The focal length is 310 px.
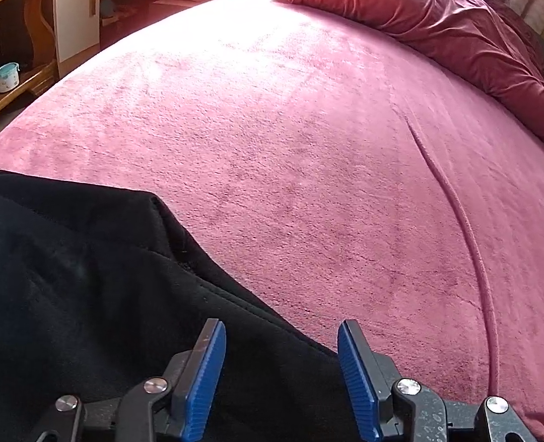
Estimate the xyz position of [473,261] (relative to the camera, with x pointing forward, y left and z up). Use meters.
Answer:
(0.263, -0.204, -0.037)

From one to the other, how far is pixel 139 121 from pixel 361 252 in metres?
0.248

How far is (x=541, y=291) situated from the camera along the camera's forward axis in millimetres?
267

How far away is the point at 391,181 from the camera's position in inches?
11.94

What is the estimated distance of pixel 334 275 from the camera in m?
0.217

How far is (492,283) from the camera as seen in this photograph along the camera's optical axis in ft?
0.823

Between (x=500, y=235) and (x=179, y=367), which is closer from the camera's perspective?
(x=179, y=367)

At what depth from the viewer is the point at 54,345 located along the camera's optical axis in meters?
0.127

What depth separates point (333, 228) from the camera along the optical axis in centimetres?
24.5

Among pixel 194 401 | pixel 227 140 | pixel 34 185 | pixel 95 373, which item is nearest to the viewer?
pixel 194 401

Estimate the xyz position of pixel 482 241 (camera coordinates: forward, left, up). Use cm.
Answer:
(28.6, -23.3, -1.9)

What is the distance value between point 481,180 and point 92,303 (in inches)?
18.53

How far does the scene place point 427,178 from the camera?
0.327 meters

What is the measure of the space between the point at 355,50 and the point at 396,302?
21.75 inches

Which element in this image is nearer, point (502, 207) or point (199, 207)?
point (199, 207)

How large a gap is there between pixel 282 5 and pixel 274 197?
2.416 ft

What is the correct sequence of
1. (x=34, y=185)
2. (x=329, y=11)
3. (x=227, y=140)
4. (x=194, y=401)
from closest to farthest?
1. (x=194, y=401)
2. (x=34, y=185)
3. (x=227, y=140)
4. (x=329, y=11)

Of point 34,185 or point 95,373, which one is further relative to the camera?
point 34,185

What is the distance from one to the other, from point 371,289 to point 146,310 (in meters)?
0.156

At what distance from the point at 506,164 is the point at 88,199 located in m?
0.622

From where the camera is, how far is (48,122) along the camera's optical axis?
0.889ft

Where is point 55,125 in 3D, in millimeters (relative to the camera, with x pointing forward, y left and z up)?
(268, 238, 110)

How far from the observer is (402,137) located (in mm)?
370
